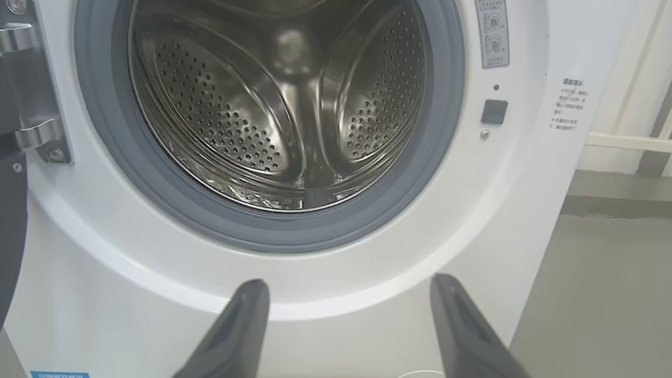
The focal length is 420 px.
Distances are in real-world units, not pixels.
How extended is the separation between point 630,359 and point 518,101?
653 millimetres

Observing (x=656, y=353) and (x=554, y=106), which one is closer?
(x=554, y=106)

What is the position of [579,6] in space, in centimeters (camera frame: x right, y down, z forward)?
(20.6, -15.4, 36.0)

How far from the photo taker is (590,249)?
111.6 centimetres

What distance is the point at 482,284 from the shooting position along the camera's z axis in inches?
18.25

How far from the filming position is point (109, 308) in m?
0.445

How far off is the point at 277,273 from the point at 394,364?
0.641 feet

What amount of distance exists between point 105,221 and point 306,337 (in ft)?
0.808

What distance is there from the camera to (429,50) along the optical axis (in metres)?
0.387

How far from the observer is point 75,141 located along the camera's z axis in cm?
39.6

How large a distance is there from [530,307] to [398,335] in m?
0.520

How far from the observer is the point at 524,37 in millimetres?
380

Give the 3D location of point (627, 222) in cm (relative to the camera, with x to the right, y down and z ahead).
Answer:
(94.8, 10.6, 129.7)

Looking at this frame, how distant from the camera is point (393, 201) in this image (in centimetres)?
43.8

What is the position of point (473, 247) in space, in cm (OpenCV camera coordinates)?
(14.8, 6.3, 44.2)

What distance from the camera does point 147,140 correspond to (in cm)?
43.7

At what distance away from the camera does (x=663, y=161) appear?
1540 millimetres

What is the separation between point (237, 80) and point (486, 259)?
1.612 feet

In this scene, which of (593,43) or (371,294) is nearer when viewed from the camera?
(593,43)

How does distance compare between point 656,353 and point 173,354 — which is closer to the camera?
point 173,354

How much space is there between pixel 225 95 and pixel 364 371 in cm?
48.6

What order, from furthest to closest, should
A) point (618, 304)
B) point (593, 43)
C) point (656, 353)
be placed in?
1. point (618, 304)
2. point (656, 353)
3. point (593, 43)

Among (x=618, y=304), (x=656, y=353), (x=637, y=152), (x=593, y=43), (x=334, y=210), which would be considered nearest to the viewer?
(x=593, y=43)
